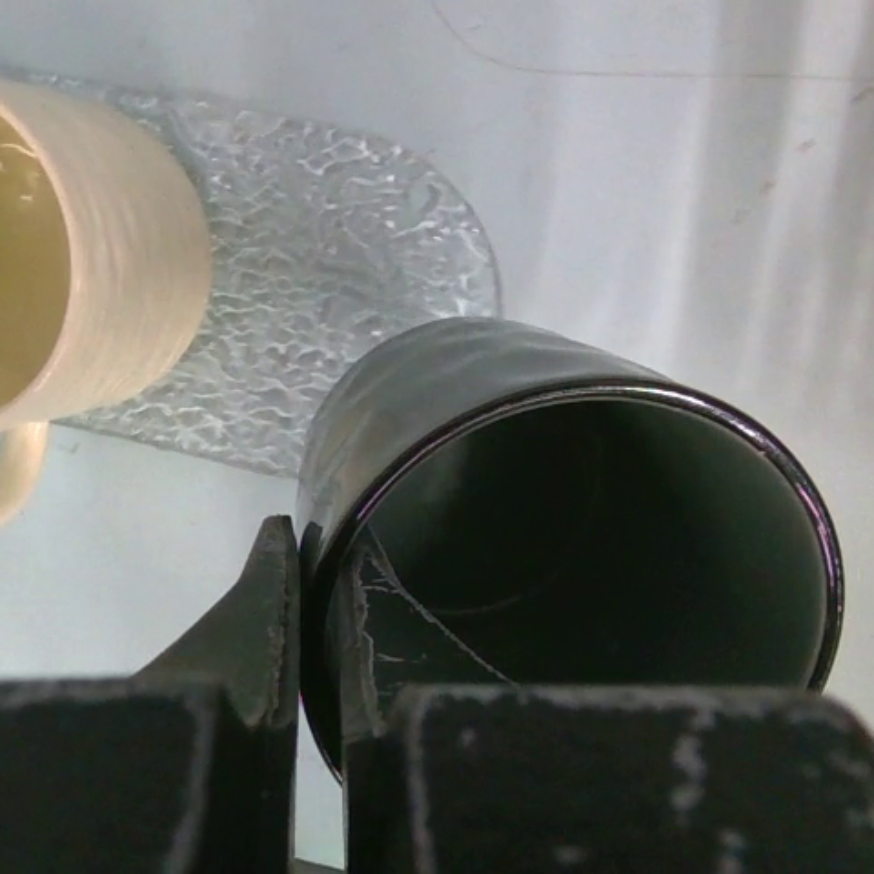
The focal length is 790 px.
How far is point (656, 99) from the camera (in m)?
0.235
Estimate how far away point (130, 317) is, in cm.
20.8
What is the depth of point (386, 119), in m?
0.248
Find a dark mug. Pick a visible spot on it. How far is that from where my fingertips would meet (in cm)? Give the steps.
Where the fingertips would meet: pixel (330, 538), depth: about 14.9 cm
Dark mug: pixel (592, 514), depth: about 18.5 cm
Ahead = object depth - fingertip depth = 18.5 - 14.9 = 3.6 cm
Right of the fingertips: about 6.2 cm
Down from the fingertips: about -0.1 cm
Straight-line distance = sqrt(ahead^2 + right^2 + down^2) = sqrt(3.6^2 + 6.2^2 + (-0.1)^2) = 7.2 cm
